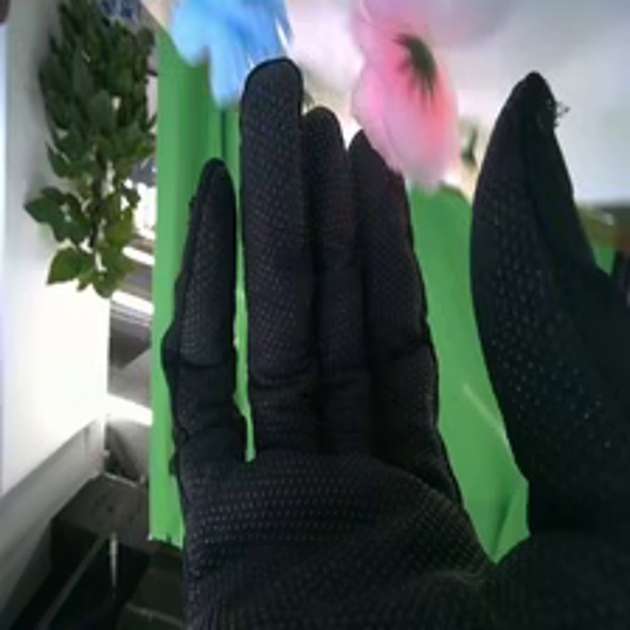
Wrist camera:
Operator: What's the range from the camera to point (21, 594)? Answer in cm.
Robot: About 243.0 centimetres.
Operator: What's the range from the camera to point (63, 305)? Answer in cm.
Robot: About 253.9 centimetres.
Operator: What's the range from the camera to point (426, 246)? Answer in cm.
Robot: About 120.7 centimetres.
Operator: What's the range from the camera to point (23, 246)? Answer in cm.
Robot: About 214.4 centimetres.
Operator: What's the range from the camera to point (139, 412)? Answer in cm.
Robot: About 316.3 centimetres.
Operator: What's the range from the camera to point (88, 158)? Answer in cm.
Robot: About 225.6 centimetres.
